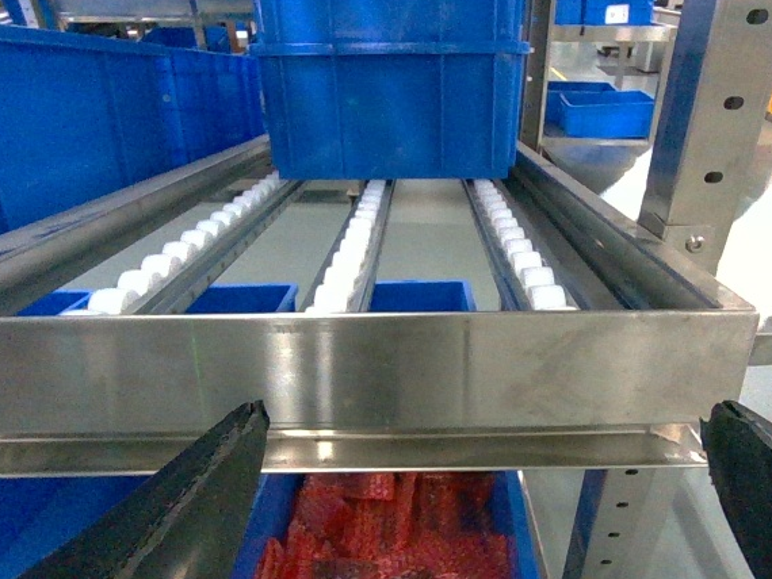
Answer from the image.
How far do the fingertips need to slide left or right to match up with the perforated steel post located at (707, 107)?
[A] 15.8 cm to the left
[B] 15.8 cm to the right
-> B
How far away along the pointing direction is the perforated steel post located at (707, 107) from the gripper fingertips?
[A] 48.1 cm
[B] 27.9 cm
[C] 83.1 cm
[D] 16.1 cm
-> B
